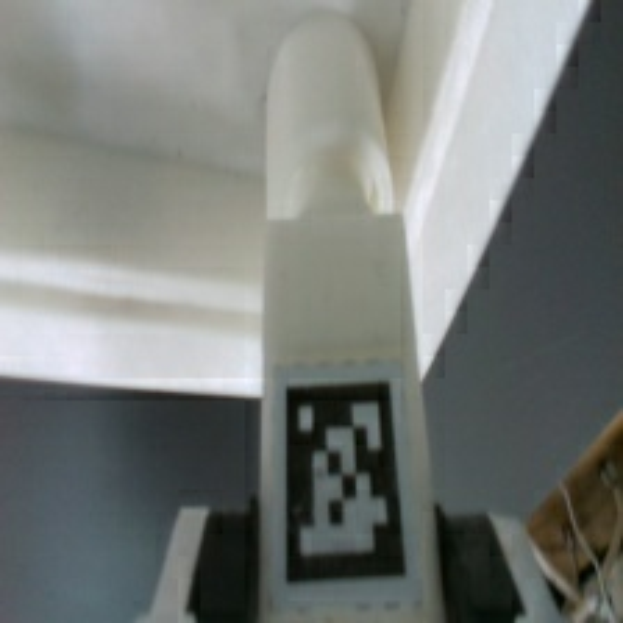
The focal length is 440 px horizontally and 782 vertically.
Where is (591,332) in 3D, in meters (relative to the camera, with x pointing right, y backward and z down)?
(0.128, -0.206, 0.007)

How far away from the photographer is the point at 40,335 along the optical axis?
12.7 cm

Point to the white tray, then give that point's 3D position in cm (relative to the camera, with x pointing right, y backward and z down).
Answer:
(112, 168), at (-6.0, -13.0, -2.3)

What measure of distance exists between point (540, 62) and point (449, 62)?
0.022 meters

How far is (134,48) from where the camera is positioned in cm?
11.9

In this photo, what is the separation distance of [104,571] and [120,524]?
46 mm

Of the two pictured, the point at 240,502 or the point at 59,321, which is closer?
the point at 59,321

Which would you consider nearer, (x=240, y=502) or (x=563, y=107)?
(x=563, y=107)

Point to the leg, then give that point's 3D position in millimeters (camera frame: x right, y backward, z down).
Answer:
(340, 307), at (4, -78, 0)

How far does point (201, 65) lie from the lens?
12.3cm

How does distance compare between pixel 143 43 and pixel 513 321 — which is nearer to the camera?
pixel 143 43

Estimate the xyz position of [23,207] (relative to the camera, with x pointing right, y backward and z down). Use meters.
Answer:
(-0.079, -0.118, -0.015)

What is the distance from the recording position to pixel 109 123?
12.8 centimetres

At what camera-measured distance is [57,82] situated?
121 millimetres

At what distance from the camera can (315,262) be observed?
8.0cm

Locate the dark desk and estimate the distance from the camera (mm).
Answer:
(112, 474), 225 mm

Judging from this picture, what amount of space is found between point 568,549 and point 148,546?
2497 millimetres

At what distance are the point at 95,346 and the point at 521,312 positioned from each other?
168 millimetres

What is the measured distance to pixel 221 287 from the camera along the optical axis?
0.126m

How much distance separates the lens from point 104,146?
132 mm
